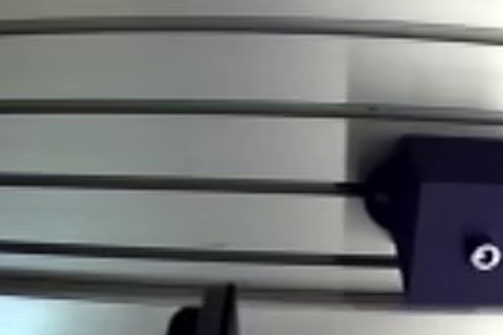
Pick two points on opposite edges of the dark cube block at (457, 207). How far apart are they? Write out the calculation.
True size ≈ 9.6 cm
Opposite edges: (455, 305), (460, 139)
Size in pixels = sqrt((460 - 455)^2 + (305 - 139)^2) = 166 px
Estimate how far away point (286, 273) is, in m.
0.47
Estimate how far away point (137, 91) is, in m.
0.42
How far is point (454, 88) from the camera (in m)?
0.41
